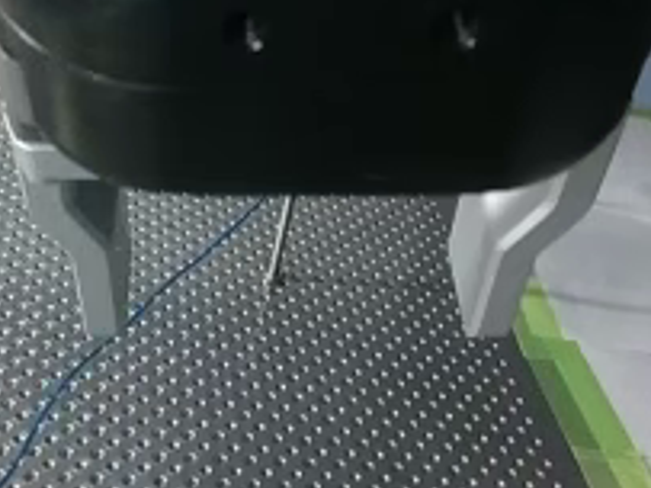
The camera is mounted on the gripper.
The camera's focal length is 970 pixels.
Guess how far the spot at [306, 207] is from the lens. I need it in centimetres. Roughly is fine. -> 90 centimetres.
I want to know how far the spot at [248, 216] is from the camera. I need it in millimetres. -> About 862 millimetres from the camera.
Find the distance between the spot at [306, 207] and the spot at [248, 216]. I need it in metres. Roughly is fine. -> ~0.06 metres
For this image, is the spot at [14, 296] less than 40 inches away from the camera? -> yes
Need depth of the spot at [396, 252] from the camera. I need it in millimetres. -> 866 millimetres from the camera.
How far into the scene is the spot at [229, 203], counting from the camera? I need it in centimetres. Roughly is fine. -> The depth is 87 centimetres.
